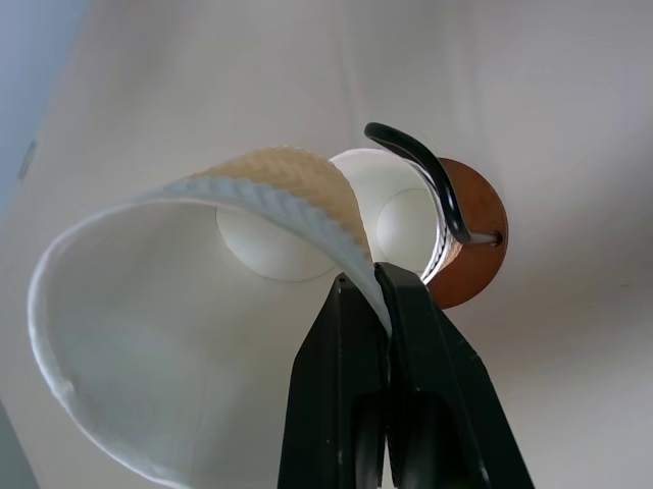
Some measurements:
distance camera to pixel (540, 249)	23.7 cm
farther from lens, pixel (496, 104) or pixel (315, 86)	pixel (315, 86)
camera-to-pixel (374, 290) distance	7.2 cm
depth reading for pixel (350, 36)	29.4 cm
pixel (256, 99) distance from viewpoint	33.8 cm
